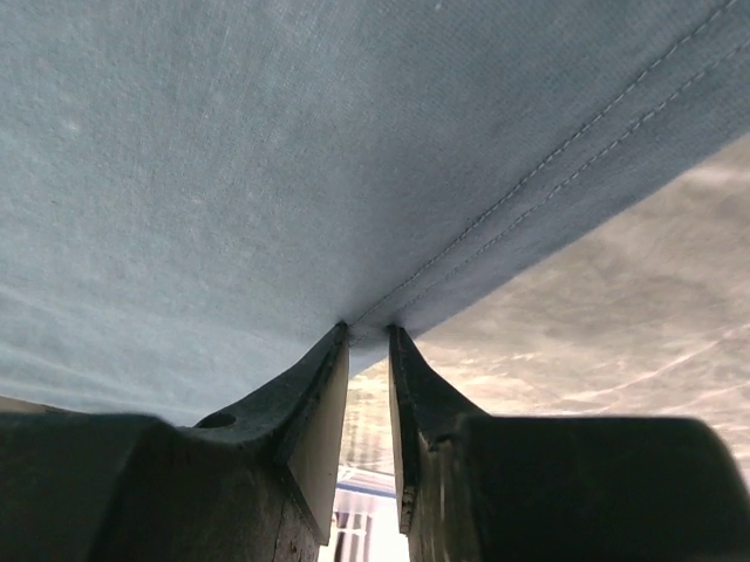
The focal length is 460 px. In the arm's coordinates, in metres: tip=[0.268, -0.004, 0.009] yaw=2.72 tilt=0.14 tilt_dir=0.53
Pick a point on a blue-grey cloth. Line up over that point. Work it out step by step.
Blue-grey cloth: at (236, 176)
Where the gripper would land: (368, 333)
Offset right in the image: about -0.025 m
Offset up in the image: about 0.066 m
Image right, in the arm's axes = (cos(yaw), sin(yaw)) = (cos(2.72), sin(2.72)) = (-0.912, 0.409)
Image up, in the arm's axes = (-sin(yaw), cos(yaw)) = (-0.409, -0.912)
Move = offset right * image right + offset up * image up = -0.025 * (-0.912, 0.409) + 0.066 * (-0.409, -0.912) = (-0.004, -0.070) m
Target = tip + move = (0.268, -0.004) + (-0.004, -0.070) = (0.264, -0.074) m
Distance to move = sqrt((-0.004)^2 + (-0.070)^2) = 0.070 m
Lined up before the move (within 0.02 m)? 0.070 >= 0.02, so no
